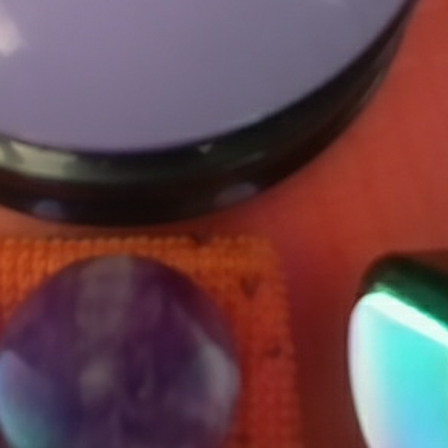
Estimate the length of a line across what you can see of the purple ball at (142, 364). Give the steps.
Physical size ≈ 2.3 cm
Edge pixels: (6, 438), (220, 323)
Size in the image = √((220 − 6)² + (438 − 323)²) = 243 px
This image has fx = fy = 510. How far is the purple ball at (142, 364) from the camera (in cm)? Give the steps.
Distance from the camera = focal length × physical size / size in the image = 510 × 2.3 / 243 = 4.8 cm
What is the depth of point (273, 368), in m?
0.066
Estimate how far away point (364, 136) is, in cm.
8.0
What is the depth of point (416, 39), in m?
0.082
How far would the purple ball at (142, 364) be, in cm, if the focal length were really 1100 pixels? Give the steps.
Distance from the camera = focal length × physical size / size in the image = 1100 × 2.3 / 243 = 10.4 cm
